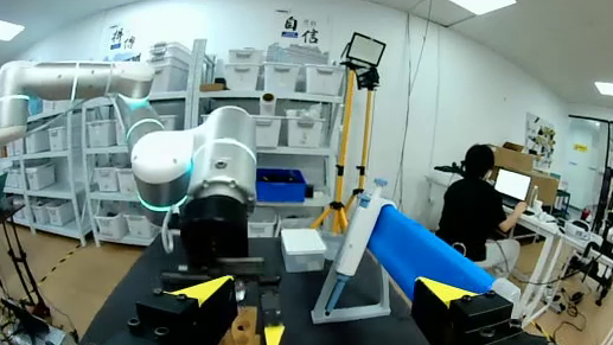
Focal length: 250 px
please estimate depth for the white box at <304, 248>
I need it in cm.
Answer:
The depth is 62.1 cm.
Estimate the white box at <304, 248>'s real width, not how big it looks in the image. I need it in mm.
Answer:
It's about 107 mm across.
